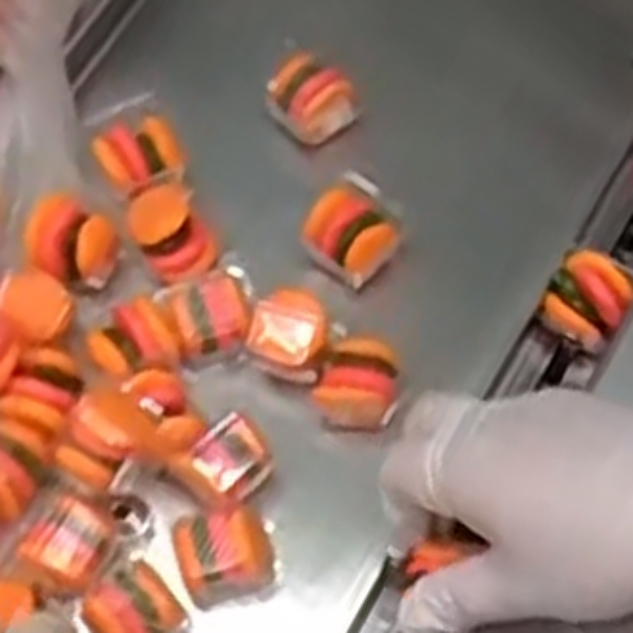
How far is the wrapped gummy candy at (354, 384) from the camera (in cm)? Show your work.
Edge pixels: (354, 335), (354, 432)
True size ≈ 3.8 cm
Size in pixels = 432 - 335 = 97 px
Focal length ≈ 1450 px
Depth = focal length × true size / size in pixels = 1450 × 3.8 / 97 = 56.8 cm
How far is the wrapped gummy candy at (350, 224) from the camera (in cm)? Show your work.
Edge pixels: (318, 196), (387, 266)
True size ≈ 4.0 cm
Size in pixels = √((387 - 318)² + (266 - 196)²) = 98 px
Depth = focal length × true size / size in pixels = 1450 × 4.0 / 98 = 59.2 cm
